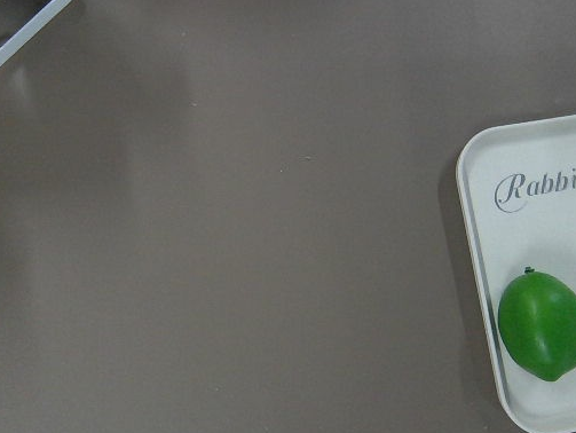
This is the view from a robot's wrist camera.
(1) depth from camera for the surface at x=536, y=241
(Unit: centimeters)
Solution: 39.4
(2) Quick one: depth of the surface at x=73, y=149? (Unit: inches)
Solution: 14.7
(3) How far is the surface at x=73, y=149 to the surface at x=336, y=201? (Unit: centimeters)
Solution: 18.9
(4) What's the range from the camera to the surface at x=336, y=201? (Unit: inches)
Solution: 15.2
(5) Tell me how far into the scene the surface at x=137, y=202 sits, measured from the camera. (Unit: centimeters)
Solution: 37.3
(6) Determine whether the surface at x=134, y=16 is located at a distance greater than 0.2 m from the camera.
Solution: Yes.
